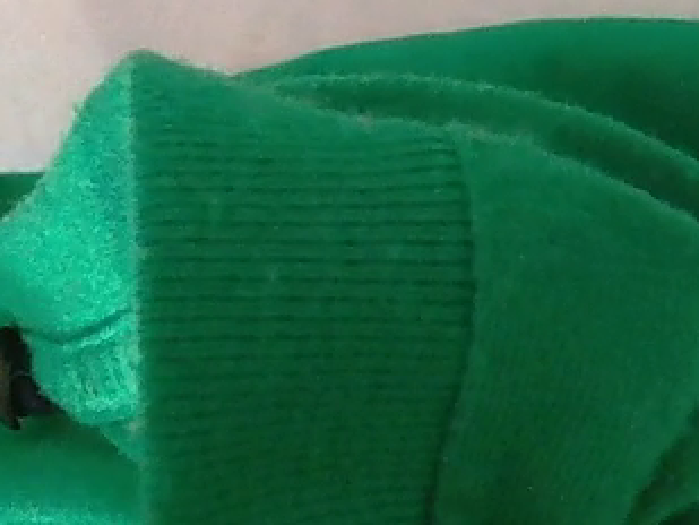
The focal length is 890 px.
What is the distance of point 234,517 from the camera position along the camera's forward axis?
0.052m

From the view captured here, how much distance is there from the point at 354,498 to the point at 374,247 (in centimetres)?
1.5

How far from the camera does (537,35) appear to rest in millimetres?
148

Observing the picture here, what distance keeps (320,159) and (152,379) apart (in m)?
0.016

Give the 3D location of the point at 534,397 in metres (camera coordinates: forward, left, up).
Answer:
(0.056, -0.012, -0.008)

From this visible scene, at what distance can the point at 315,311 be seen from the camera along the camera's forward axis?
5.2cm

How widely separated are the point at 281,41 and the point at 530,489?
18.1cm

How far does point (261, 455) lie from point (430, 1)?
0.503 feet

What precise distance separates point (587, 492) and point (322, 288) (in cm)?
2.2

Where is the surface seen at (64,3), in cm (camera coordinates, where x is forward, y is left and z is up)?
(29.5, 9.5, 8.7)

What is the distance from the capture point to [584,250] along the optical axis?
0.057 m

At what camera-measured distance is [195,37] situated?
24.6 cm

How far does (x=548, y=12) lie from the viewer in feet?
0.550

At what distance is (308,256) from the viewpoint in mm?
52

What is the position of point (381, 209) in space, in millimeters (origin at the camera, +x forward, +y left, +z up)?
(53, -2, 3)

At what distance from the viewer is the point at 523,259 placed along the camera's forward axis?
5.4cm

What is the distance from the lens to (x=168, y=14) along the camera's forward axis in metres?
0.255
